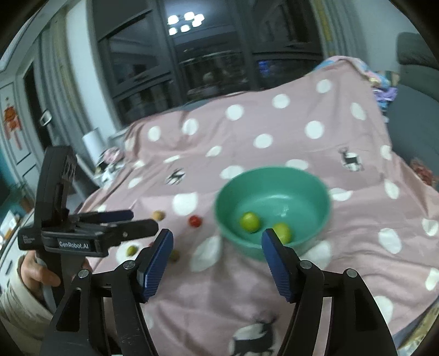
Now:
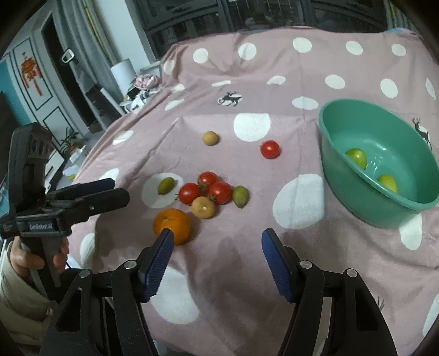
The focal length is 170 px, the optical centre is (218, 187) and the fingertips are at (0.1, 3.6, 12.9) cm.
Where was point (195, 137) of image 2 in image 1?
[148, 214]
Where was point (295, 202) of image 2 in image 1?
[202, 256]
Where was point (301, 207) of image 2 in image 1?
[205, 259]
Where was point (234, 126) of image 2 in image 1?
[173, 205]
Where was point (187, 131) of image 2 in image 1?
[143, 210]
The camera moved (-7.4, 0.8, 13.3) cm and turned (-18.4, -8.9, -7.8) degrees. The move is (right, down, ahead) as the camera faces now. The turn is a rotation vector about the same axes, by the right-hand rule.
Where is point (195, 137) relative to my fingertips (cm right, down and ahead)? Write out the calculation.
Match in image 1: (148, 214)
Lens distortion: too large to triangulate
Estimated depth ≈ 32.3 cm
Right of the camera ≈ -4.5 cm
Down from the camera ≈ -9.9 cm
From the fingertips = (right, down, depth) - fingertips = (-4.5, -9.9, 32.3) - (0.1, 3.6, 12.9) = (-4.6, -13.5, 19.4) cm
Would the fingertips close on that exact spot? no
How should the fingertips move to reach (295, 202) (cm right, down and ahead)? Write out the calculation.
Match in image 1: (202, 256)
Lens distortion: too large to triangulate
Estimated depth ≈ 16.6 cm
Right of the camera ≈ 8.1 cm
Down from the camera ≈ 1.6 cm
From the fingertips = (right, down, depth) - fingertips = (8.1, 1.6, 16.6) - (0.1, 3.6, 12.9) = (8.0, -2.0, 3.7) cm
Would the fingertips close on that exact spot? no
